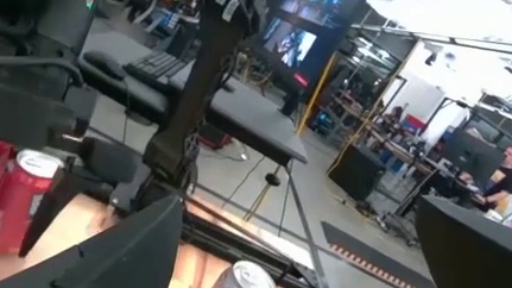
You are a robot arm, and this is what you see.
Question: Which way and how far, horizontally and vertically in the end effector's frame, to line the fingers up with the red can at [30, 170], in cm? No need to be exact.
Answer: 28 cm to the left / 12 cm down

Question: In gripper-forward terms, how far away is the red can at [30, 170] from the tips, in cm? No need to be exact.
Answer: 30 cm

